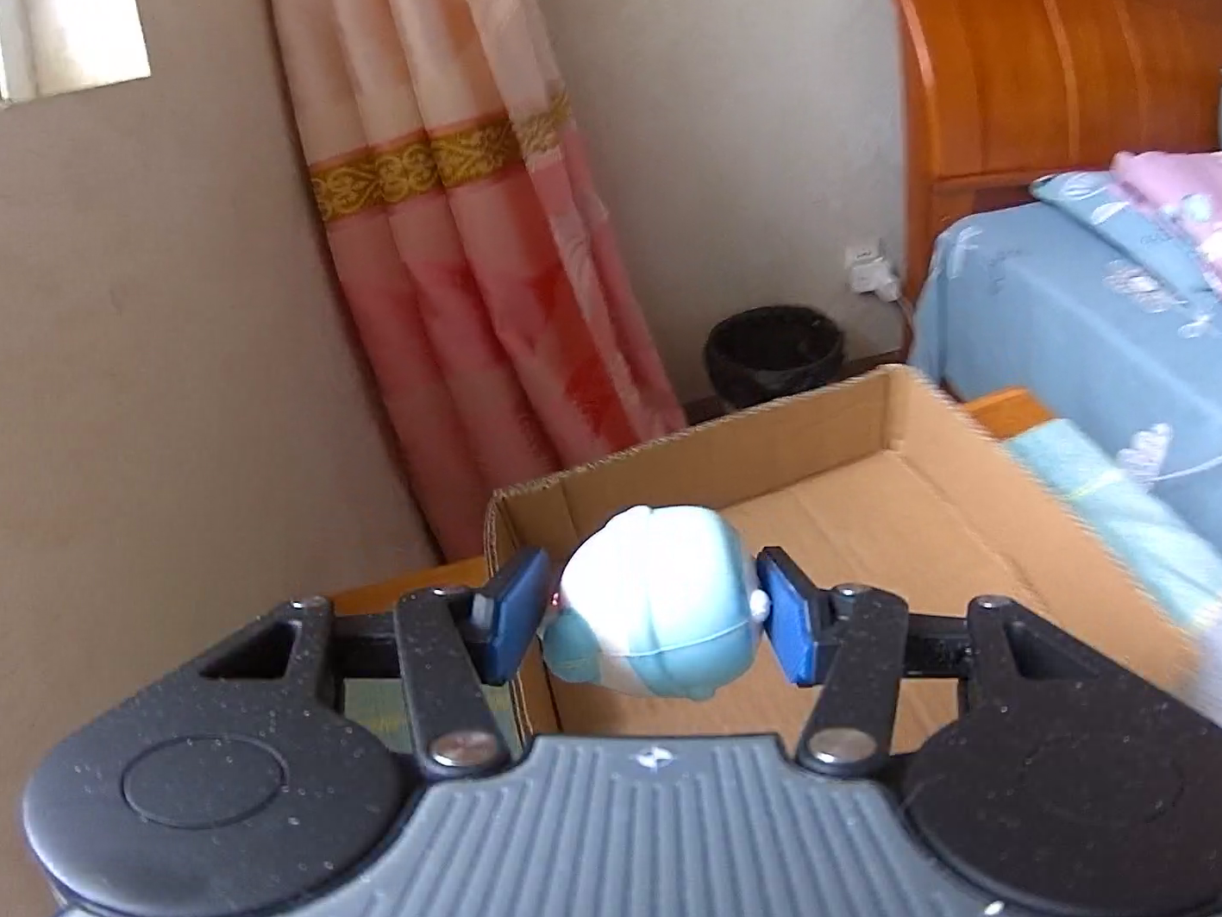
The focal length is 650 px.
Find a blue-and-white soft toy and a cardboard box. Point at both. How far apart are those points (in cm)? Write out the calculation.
Blue-and-white soft toy: at (662, 600), depth ~ 12.3 cm
Cardboard box: at (874, 480), depth ~ 37.2 cm
Difference in the image plane ~ 13.2 cm
Depth difference = 37.2 - 12.3 = 24.9 cm
Straight-line distance = sqrt(difference in the image plane**2 + depth difference**2) = sqrt(13.2**2 + 24.9**2) = 28.2 cm
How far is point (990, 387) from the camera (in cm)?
96.7
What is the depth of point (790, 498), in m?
0.37
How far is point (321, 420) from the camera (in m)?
0.54
